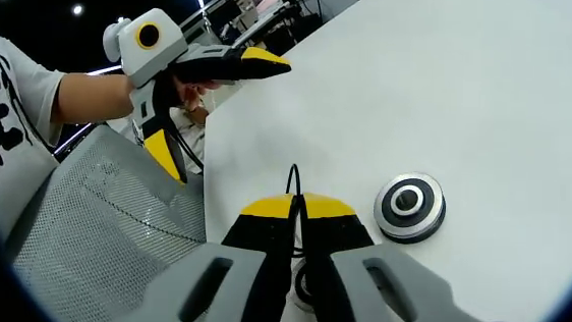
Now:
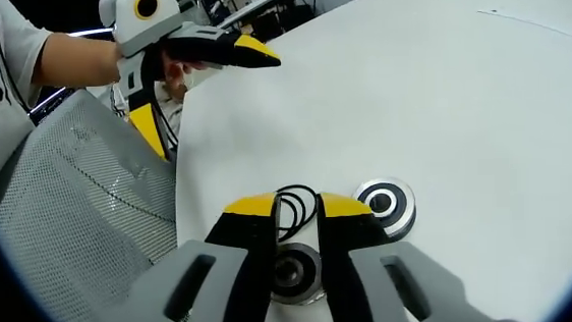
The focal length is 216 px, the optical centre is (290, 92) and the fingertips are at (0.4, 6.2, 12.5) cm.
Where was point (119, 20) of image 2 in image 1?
[124, 54]
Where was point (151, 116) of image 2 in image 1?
[164, 142]
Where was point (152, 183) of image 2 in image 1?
[185, 209]
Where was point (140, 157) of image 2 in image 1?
[170, 185]
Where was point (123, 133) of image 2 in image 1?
[150, 164]
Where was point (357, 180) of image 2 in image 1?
[383, 179]
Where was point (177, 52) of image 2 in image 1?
[187, 75]
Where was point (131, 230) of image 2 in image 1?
[169, 256]
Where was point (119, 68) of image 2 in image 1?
[132, 99]
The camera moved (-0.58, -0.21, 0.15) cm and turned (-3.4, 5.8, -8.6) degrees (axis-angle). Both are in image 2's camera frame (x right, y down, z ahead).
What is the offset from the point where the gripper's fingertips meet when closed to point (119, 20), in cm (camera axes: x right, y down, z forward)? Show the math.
Match in image 1: (124, 54)
Lens distortion: too large to triangulate
Estimated depth ≈ 15.3 cm
Right of the camera ≈ -16.7 cm
Down from the camera ≈ -7.0 cm
From the fingertips = (right, down, depth) − fingertips = (-16.7, -7.0, 15.3) − (0.4, 6.2, 12.5) = (-17.1, -13.2, 2.8) cm
Between the fingers? no
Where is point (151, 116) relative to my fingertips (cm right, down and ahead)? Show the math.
Match in image 1: (164, 142)
Lens distortion: too large to triangulate
Estimated depth ≈ 13.8 cm
Right of the camera ≈ -10.5 cm
Down from the camera ≈ 1.8 cm
From the fingertips = (right, down, depth) − fingertips = (-10.5, 1.8, 13.8) − (0.4, 6.2, 12.5) = (-10.9, -4.4, 1.3) cm
Between the fingers? no
